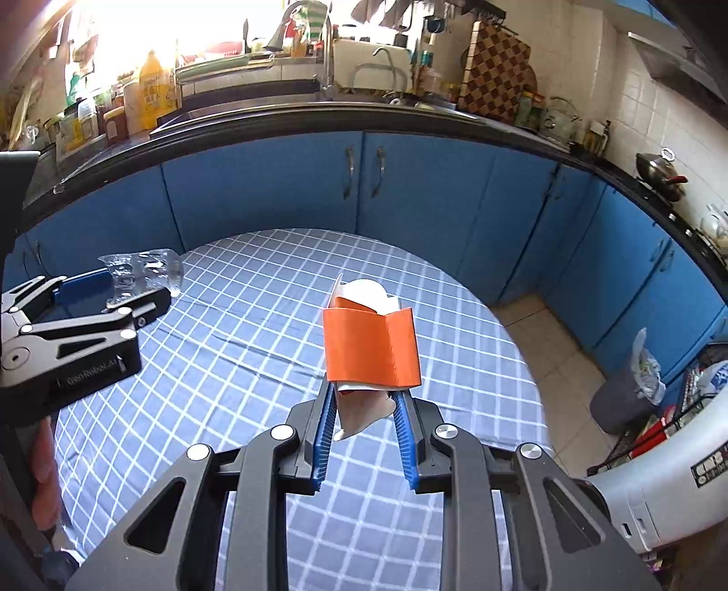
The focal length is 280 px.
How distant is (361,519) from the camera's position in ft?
0.580

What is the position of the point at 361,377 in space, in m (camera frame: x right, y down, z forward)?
(-0.001, 0.024, 0.098)

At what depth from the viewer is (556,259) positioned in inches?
44.72

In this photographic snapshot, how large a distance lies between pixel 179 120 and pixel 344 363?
792 mm

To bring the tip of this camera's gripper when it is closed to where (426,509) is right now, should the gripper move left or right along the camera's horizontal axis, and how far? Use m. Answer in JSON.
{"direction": "right", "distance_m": 0.051}

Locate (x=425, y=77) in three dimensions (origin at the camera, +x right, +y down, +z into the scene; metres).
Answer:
(0.232, -0.873, 0.766)

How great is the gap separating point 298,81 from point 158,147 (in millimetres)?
638

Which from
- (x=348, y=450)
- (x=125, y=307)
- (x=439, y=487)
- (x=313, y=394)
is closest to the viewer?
(x=439, y=487)

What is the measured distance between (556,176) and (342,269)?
0.884 metres

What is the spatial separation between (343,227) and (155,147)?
42.1 cm

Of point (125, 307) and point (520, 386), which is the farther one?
point (520, 386)

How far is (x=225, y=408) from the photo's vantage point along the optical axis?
0.752 ft

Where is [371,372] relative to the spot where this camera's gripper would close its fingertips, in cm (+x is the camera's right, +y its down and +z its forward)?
(0.2, -1.3, -2.8)

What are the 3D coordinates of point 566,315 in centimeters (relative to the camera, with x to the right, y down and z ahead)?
(102.7, 3.0, 114.6)

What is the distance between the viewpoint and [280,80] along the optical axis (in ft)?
2.175

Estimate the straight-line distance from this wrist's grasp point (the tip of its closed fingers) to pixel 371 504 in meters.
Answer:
0.134

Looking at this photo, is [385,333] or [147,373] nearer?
[385,333]

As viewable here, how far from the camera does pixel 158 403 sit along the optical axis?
8.56 inches

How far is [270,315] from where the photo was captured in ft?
1.019

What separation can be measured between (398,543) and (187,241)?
22.32 inches

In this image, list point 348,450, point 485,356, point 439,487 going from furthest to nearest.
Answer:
1. point 485,356
2. point 348,450
3. point 439,487

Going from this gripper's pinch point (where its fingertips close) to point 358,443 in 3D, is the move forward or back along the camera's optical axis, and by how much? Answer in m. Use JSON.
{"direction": "forward", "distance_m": 0.094}

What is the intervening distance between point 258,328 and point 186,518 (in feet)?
0.894

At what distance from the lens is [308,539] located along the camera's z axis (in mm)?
160

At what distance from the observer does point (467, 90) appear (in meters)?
0.771

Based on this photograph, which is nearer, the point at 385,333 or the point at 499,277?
the point at 385,333

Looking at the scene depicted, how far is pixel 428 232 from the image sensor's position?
70.6 cm
